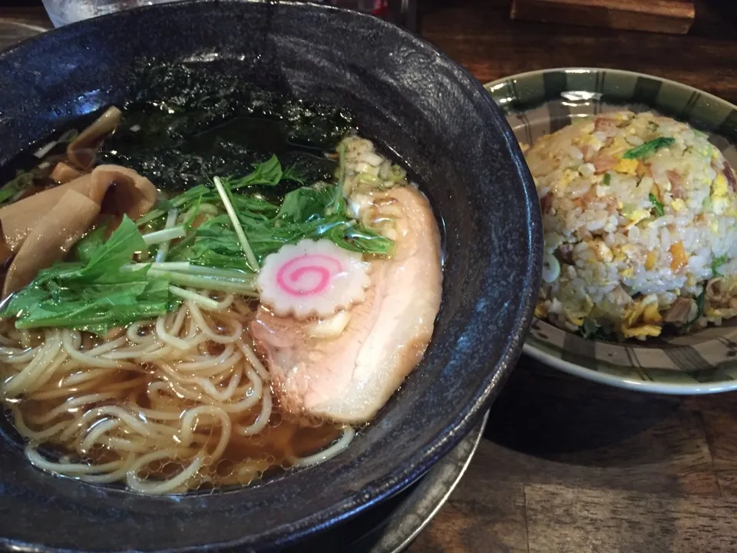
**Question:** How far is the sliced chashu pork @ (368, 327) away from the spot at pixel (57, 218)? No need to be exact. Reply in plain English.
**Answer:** The Euclidean distance from the sliced chashu pork @ (368, 327) to the spot at pixel (57, 218) measures 117 millimeters.

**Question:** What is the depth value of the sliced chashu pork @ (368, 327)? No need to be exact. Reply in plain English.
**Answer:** Looking through the camera, the sliced chashu pork @ (368, 327) is about 295 millimeters away.

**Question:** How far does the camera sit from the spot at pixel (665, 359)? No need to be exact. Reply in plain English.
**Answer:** From the viewpoint of this photo, the spot at pixel (665, 359) is 309 millimeters away.

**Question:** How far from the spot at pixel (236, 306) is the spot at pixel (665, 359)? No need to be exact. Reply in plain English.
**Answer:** The estimated distance from the spot at pixel (236, 306) to the spot at pixel (665, 359) is 155 millimeters.

